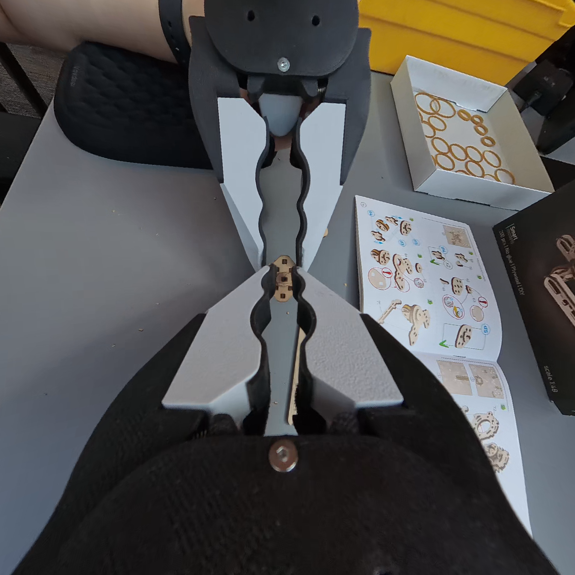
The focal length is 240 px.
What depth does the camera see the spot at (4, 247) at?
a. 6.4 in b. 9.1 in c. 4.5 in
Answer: a. 6.4 in
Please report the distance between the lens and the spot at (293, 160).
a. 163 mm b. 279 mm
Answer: a. 163 mm
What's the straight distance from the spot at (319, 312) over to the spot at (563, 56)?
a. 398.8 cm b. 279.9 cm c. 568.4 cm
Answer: b. 279.9 cm
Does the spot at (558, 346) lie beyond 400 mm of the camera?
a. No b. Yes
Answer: a. No
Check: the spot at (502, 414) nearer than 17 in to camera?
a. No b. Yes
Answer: b. Yes
